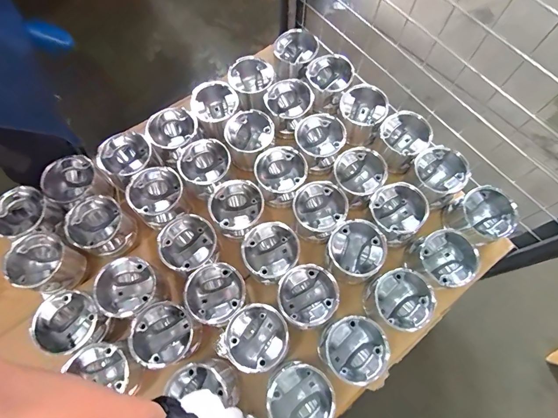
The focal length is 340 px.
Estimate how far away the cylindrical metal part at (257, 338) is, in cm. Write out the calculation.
Opposite edges: (215, 344), (288, 344)
Real size ≈ 11.3 cm
Size in the image = 288 − 215 = 73 px
Depth = focal length × real size / size in the image = 340 × 11.3 / 73 = 52.6 cm
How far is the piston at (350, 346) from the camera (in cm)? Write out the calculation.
Opposite edges: (318, 350), (389, 350)
Real size ≈ 11.3 cm
Size in the image = 389 − 318 = 71 px
Depth = focal length × real size / size in the image = 340 × 11.3 / 71 = 54.1 cm
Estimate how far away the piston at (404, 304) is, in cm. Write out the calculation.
Opposite edges: (363, 300), (436, 300)
Real size ≈ 12.0 cm
Size in the image = 436 − 363 = 73 px
Depth = focal length × real size / size in the image = 340 × 12.0 / 73 = 55.9 cm
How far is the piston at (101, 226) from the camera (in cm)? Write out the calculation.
Opposite edges: (63, 227), (137, 226)
Real size ≈ 13.3 cm
Size in the image = √((137 − 63)² + (227 − 226)²) = 74 px
Depth = focal length × real size / size in the image = 340 × 13.3 / 74 = 61.1 cm
